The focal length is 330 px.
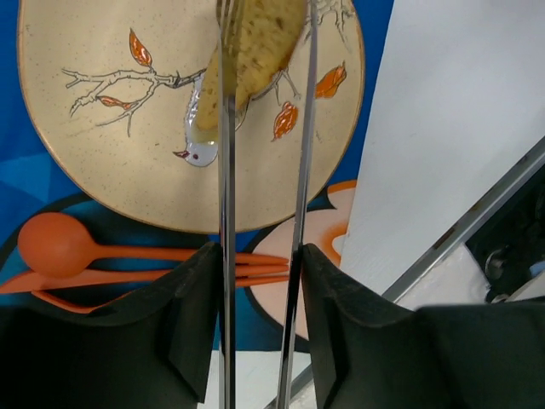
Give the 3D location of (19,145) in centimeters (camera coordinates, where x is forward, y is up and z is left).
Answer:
(19.1, 3.7, 14.8)

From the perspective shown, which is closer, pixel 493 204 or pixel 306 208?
pixel 306 208

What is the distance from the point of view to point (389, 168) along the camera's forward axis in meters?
0.269

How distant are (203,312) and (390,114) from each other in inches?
8.87

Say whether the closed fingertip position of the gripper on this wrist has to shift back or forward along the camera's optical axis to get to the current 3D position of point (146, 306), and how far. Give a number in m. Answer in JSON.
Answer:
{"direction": "back", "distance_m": 0.072}

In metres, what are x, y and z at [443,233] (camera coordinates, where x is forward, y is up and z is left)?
(0.299, -0.022, -0.152)

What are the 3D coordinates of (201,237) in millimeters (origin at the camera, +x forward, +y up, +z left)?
(231, -19, 51)

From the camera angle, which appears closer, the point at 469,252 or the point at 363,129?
the point at 363,129

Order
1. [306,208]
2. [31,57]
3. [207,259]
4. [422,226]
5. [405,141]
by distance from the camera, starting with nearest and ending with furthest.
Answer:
[207,259] → [31,57] → [306,208] → [405,141] → [422,226]

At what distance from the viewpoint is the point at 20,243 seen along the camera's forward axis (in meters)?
0.198

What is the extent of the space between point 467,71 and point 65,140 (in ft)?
0.987

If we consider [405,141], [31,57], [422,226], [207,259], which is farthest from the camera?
[422,226]

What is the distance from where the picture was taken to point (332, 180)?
250mm

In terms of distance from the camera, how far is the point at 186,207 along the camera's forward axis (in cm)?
20.9

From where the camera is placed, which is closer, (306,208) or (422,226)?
(306,208)

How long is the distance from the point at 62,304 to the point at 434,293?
0.298 meters

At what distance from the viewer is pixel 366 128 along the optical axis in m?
0.254

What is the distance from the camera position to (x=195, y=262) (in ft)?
0.369

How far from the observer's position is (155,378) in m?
0.062

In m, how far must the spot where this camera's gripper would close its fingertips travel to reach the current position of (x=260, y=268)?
0.101

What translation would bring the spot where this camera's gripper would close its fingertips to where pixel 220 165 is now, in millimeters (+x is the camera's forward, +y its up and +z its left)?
(68, 45, 30)

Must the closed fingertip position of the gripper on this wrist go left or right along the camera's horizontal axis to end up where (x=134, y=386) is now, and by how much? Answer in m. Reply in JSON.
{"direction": "left", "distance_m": 0.018}

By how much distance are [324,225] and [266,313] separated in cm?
8.1

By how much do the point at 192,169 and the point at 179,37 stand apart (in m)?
0.081

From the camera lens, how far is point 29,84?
0.172 meters

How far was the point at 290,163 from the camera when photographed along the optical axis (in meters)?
0.232
